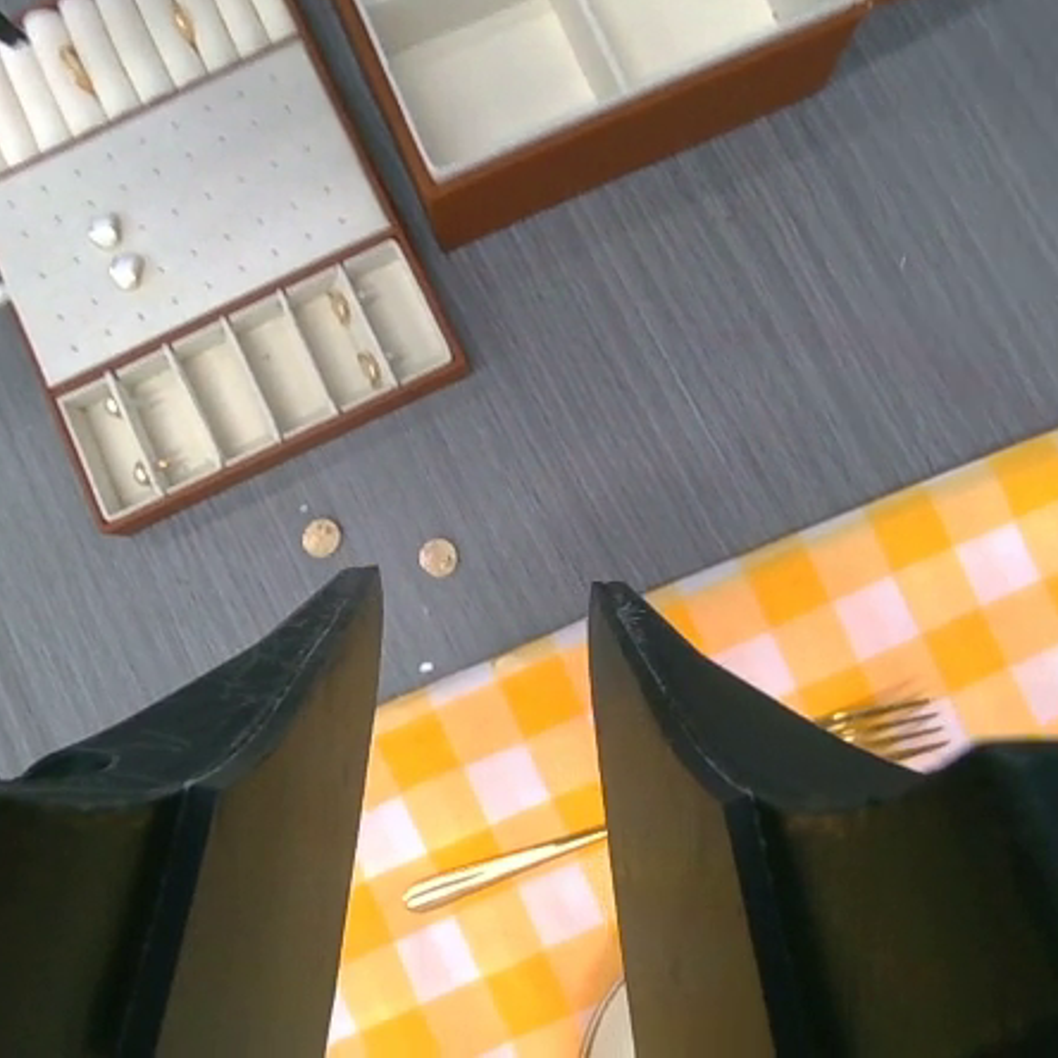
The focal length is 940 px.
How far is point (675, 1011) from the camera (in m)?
0.081
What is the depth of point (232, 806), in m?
0.068
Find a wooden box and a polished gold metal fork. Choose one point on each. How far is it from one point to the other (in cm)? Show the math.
Wooden box: at (215, 284), depth ≈ 36.3 cm
Polished gold metal fork: at (899, 730), depth ≈ 35.5 cm
Offset across the image ≈ 31.5 cm
Depth offset = 36.3 − 35.5 = 0.8 cm
Straight-line distance = √(offset across the image² + depth offset²) = √(31.5² + 0.8²) = 31.5 cm
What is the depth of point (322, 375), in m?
0.376
